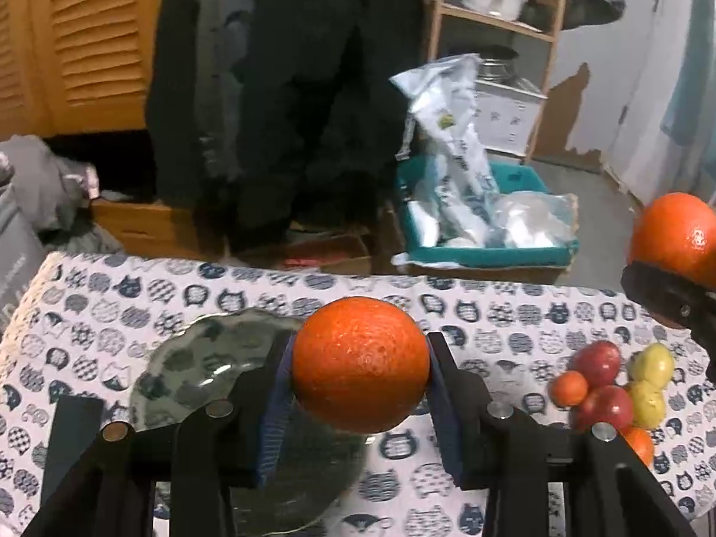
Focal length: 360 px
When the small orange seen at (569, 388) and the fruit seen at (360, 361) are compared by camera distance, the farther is the small orange.
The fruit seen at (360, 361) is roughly 1.5 inches across.
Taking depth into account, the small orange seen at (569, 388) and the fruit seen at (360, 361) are 15.5 inches apart.
